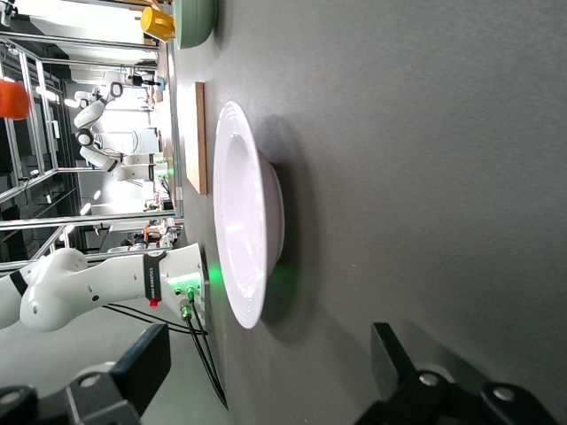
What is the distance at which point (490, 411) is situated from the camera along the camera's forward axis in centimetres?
9.1

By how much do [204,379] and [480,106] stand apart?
2.713 feet

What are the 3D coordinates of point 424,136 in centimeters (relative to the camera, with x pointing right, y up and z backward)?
(5.7, 3.2, -14.1)

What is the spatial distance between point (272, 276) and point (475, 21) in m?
0.276

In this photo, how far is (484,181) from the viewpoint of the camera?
0.117 meters

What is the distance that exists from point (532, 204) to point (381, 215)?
0.075 m

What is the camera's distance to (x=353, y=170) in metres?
0.193

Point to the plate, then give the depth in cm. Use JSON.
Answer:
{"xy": [248, 212], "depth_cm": 37.7}

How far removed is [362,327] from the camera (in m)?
0.193

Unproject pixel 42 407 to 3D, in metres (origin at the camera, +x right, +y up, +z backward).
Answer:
(-0.073, -0.058, -0.102)

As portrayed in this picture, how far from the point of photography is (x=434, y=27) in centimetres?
13.2

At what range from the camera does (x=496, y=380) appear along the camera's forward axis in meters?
0.117

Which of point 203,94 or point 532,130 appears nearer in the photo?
point 532,130

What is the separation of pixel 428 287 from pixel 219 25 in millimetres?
515

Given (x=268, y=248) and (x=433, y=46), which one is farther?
(x=268, y=248)

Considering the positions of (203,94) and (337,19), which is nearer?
(337,19)

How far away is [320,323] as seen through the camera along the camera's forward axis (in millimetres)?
244

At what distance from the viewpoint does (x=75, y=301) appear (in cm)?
76.0
